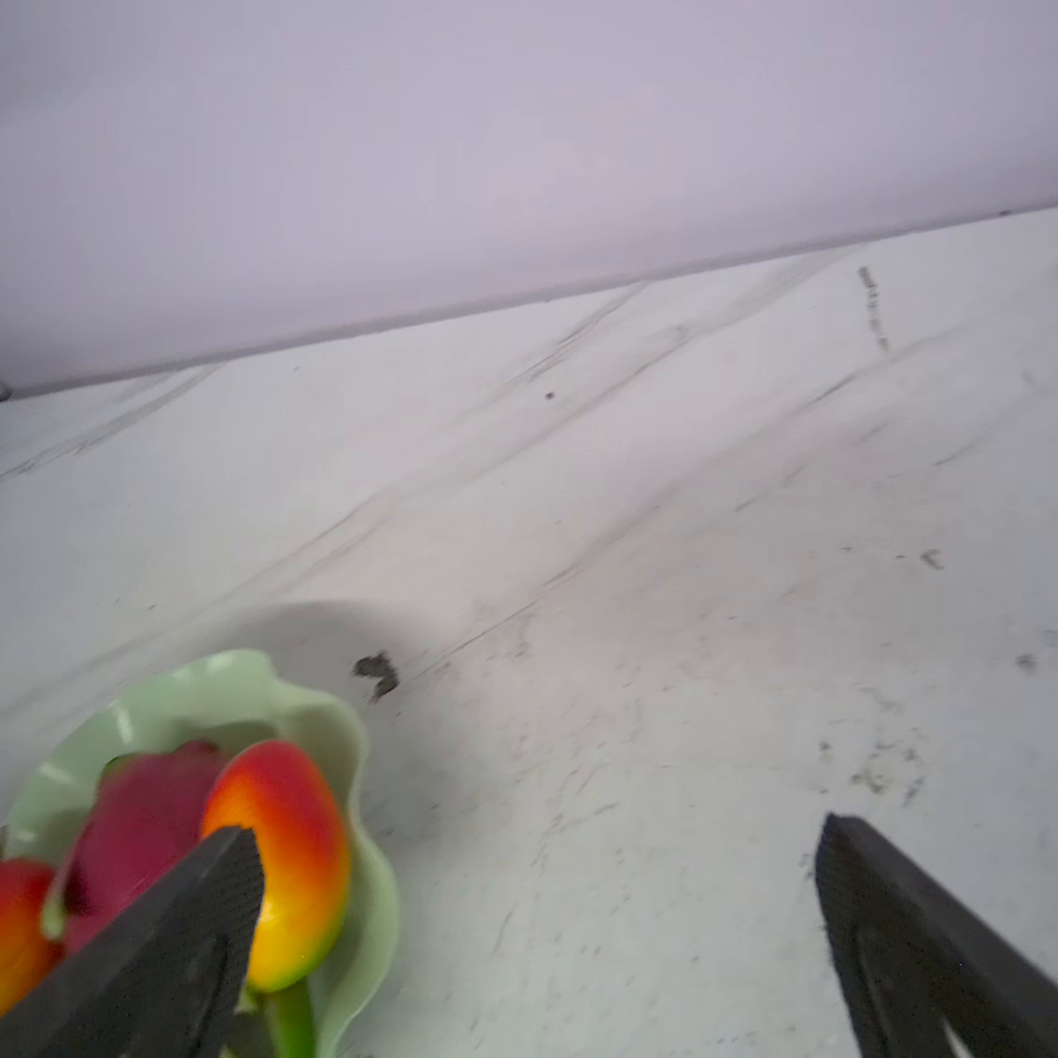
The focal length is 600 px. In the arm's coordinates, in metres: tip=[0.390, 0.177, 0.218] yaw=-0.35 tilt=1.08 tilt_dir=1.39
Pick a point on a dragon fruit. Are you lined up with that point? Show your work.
Dragon fruit: pixel (138, 835)
Where the gripper would land if lowered straight down: (664, 906)
Error right in the picture: about -0.202 m
Error up in the picture: about 0.023 m
Picture right, in the arm's axes = (cos(yaw), sin(yaw)) = (cos(-0.35), sin(-0.35)) = (0.939, -0.343)
Picture up, in the arm's axes = (-sin(yaw), cos(yaw)) = (0.343, 0.939)
Move = error right * picture right + error up * picture up = -0.202 * (0.939, -0.343) + 0.023 * (0.343, 0.939) = (-0.182, 0.091) m
Goal = tip + move = (0.390, 0.177) + (-0.182, 0.091) = (0.208, 0.268) m
Distance to move = sqrt((-0.182)^2 + 0.091^2) = 0.203 m
Lined up (within 0.02 m)? 0.203 >= 0.02, so no
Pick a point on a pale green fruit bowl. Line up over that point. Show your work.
Pale green fruit bowl: pixel (227, 699)
Where the gripper would land if lowered straight down: (664, 906)
Error right in the picture: about -0.210 m
Error up in the picture: about 0.087 m
Picture right, in the arm's axes = (cos(yaw), sin(yaw)) = (cos(-0.35), sin(-0.35)) = (0.939, -0.343)
Picture up, in the arm's axes = (-sin(yaw), cos(yaw)) = (0.343, 0.939)
Move = error right * picture right + error up * picture up = -0.210 * (0.939, -0.343) + 0.087 * (0.343, 0.939) = (-0.167, 0.154) m
Goal = tip + move = (0.390, 0.177) + (-0.167, 0.154) = (0.223, 0.331) m
Distance to move = sqrt((-0.167)^2 + 0.154^2) = 0.227 m
Lined up before moving (within 0.02 m)? 0.227 >= 0.02, so no
